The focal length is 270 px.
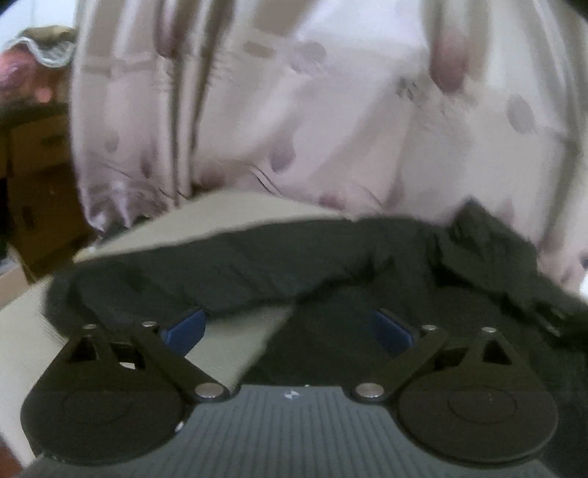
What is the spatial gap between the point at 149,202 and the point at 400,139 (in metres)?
0.709

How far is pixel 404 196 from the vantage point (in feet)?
1.668

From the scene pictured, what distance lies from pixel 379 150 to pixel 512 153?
0.990ft

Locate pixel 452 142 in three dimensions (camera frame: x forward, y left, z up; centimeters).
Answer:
(42.0, -30.3, 19.5)

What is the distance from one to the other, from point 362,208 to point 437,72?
0.328 m

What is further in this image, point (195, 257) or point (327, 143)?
point (327, 143)

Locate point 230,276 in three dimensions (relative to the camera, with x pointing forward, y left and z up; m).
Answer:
(0.252, 0.058, -0.029)

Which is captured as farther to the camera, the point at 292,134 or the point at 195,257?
the point at 292,134

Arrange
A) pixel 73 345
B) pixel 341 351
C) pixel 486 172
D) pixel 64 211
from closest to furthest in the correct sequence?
pixel 73 345, pixel 341 351, pixel 486 172, pixel 64 211

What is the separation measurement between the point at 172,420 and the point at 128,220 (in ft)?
2.960

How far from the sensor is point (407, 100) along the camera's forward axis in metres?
0.447

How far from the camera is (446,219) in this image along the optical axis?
516 millimetres

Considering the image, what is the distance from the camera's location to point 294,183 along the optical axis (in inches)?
23.55

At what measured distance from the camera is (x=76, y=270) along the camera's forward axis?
0.208m

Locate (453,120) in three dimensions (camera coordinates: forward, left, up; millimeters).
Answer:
(391, -292, 227)

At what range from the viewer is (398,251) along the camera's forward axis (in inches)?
14.20

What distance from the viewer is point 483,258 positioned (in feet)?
1.291

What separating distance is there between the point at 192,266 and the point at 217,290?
4.2 cm

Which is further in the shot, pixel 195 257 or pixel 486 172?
pixel 486 172

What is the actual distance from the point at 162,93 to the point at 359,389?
0.651m

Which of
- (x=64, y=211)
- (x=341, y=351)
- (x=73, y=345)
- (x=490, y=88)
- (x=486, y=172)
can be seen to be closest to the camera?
(x=73, y=345)

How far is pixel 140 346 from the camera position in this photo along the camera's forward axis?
0.075m

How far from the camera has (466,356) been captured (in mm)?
67
